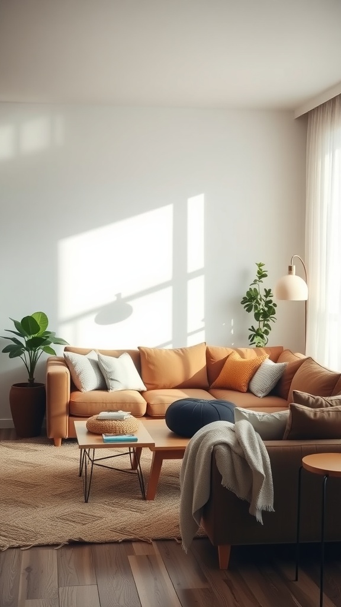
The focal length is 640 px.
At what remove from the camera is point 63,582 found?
3016mm

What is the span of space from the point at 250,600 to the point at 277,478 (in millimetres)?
583

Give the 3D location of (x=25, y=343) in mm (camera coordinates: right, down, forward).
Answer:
(-1453, 400, 6375)

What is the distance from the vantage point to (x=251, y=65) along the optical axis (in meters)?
5.19

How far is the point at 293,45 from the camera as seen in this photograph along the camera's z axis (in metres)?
4.71

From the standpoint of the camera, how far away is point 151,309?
6.59 m

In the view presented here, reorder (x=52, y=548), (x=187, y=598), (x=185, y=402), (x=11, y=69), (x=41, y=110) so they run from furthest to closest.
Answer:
(x=41, y=110)
(x=11, y=69)
(x=185, y=402)
(x=52, y=548)
(x=187, y=598)

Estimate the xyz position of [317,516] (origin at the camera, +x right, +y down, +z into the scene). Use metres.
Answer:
(0.75, 1.08, 3.24)

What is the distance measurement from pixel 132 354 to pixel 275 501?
329 centimetres

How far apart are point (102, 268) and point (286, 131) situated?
245 cm

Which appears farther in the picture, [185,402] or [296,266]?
[296,266]

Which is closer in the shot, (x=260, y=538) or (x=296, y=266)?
(x=260, y=538)

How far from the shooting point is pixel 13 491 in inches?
172

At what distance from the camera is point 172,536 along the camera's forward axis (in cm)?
359

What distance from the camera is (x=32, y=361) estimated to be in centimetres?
604

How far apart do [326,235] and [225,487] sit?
3.65 metres

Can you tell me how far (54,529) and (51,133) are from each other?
13.4 ft

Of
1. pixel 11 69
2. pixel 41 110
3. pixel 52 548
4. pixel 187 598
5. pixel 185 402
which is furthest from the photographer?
pixel 41 110

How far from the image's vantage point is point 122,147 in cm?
648

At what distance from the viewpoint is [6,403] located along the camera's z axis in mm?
6395

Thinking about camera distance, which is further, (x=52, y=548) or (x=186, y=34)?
(x=186, y=34)

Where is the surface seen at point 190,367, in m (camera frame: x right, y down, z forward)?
(0.20, 0.63, 6.21)

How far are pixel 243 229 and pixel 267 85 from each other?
5.06 ft
